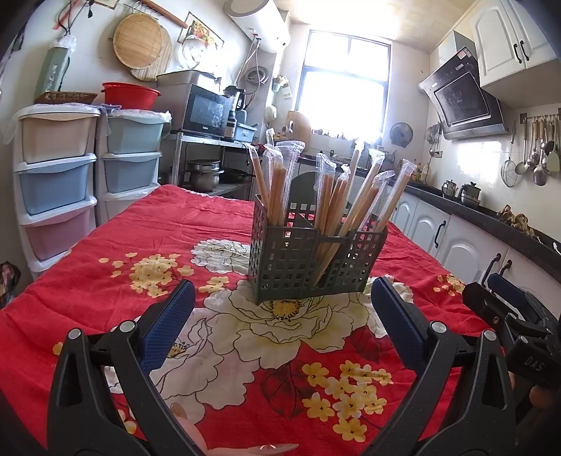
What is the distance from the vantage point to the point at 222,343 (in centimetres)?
18.2

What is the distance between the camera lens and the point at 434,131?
177.9 centimetres

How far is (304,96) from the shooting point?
7.883 feet

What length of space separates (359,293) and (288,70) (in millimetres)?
2838

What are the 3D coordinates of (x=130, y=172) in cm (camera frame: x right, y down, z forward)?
(-62.7, -21.6, 73.3)

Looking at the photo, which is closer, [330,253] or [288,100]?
[330,253]

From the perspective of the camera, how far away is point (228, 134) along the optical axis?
1.444 m

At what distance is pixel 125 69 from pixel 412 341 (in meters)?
1.391

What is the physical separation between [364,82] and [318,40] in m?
0.909

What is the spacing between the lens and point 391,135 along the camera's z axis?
2.170m

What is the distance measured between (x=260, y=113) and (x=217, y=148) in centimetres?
66.4

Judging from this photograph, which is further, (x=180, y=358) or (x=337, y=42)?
(x=337, y=42)

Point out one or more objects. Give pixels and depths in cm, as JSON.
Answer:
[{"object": "floral tablecloth", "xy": [105, 245], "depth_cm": 27.2}]

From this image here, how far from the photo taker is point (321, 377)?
6.34 inches

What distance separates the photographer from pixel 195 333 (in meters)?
0.185

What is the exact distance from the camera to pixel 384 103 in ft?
7.119

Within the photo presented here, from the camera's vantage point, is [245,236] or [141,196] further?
[141,196]

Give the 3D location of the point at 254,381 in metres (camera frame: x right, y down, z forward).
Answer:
(-0.022, 0.136, 0.150)
